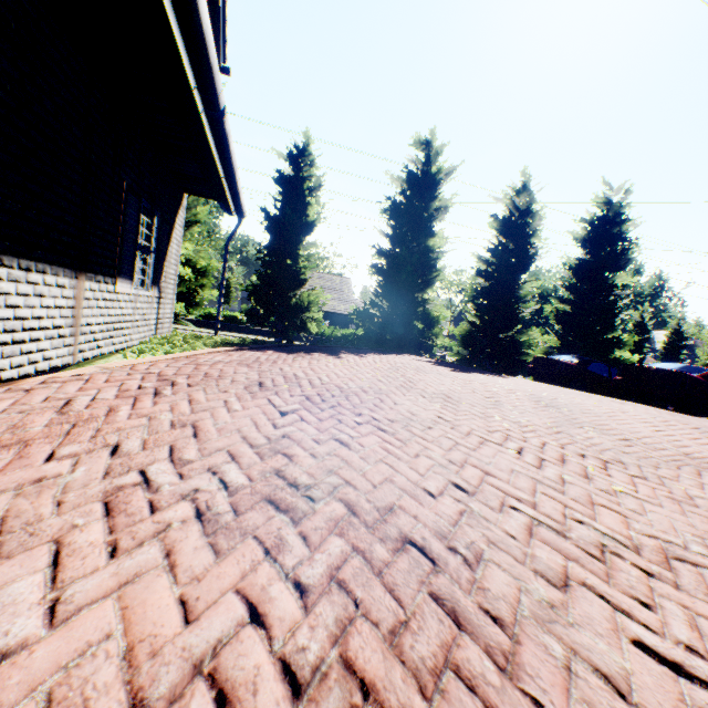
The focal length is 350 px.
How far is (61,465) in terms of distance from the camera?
2.13 meters

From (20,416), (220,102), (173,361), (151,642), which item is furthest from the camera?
(173,361)

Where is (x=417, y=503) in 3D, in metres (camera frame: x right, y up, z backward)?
(0.42, -0.98, -2.32)

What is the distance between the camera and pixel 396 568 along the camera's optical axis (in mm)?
1688

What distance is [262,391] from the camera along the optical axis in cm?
464

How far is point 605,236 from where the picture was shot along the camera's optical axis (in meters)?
19.3

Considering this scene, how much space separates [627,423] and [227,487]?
246 inches

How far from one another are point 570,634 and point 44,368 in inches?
197

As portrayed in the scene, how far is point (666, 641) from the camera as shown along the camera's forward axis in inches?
58.7

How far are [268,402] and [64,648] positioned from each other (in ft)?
10.1

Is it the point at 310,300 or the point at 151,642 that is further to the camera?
the point at 310,300

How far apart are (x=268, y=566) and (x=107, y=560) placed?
0.66m

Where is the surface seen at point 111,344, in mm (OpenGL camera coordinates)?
(-3767, 146, -5492)

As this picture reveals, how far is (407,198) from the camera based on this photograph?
16.6 metres

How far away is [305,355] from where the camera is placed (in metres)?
8.19

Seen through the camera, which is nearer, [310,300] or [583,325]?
[310,300]

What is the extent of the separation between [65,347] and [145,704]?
4440 mm

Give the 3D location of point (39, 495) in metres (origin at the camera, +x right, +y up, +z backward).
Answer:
(-1.62, -0.73, -1.82)

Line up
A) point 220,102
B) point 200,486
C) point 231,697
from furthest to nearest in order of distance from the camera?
point 220,102 > point 200,486 > point 231,697

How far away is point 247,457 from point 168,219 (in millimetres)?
6871

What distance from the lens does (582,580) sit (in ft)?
5.91

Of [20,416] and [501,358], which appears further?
[501,358]

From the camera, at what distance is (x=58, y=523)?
1636mm
